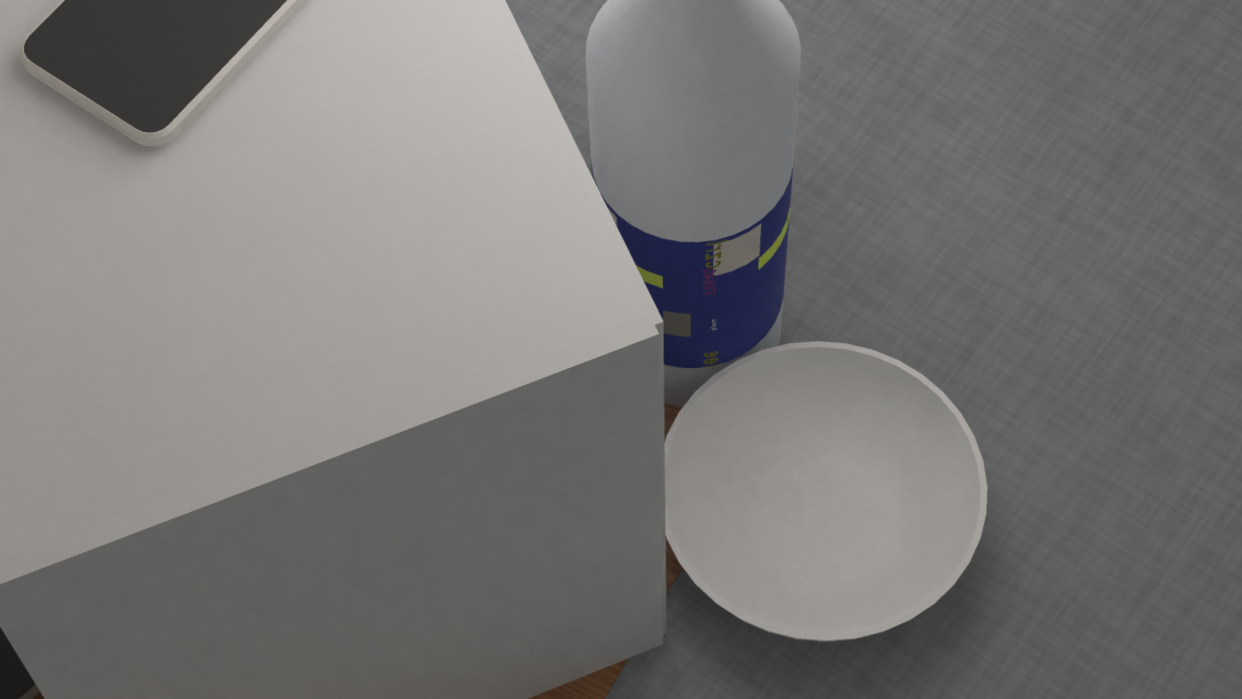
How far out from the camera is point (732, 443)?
3.933 ft

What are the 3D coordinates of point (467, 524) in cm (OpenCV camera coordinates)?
(-5.9, 6.7, 97.4)

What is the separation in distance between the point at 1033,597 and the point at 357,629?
33.5 cm

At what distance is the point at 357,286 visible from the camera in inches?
36.11

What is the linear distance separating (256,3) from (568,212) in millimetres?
149

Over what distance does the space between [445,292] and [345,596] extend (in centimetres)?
14.2

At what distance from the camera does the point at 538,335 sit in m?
0.906

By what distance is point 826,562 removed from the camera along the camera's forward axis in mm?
1179

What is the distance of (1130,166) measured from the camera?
4.213 ft

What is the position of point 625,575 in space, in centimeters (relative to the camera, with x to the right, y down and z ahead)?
(0.2, 9.6, 107.9)

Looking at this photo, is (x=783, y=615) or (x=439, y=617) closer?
(x=439, y=617)

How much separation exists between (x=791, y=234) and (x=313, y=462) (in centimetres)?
44.1

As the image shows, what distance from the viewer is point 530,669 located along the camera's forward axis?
1.126 meters

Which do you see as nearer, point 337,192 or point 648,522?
point 337,192

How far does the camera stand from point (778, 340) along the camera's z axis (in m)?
1.231

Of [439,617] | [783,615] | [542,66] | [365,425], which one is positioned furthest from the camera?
[542,66]

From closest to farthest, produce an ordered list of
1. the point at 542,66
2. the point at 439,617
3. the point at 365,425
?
the point at 365,425
the point at 439,617
the point at 542,66

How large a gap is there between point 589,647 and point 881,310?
23.7 cm

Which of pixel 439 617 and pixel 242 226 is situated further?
pixel 439 617

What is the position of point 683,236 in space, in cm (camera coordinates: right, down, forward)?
(2.7, -4.8, 108.3)

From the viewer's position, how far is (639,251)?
1.107m

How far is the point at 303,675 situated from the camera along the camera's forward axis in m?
1.031

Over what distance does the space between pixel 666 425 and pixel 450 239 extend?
0.314 m
